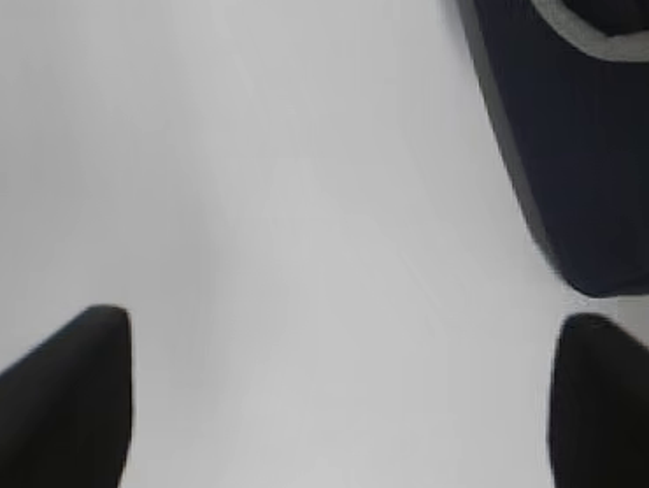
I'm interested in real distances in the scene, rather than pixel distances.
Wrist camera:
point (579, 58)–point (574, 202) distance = 66 millimetres.
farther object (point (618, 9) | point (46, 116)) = Point (46, 116).
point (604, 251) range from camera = 383 millimetres.
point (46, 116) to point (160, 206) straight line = 69 millimetres.
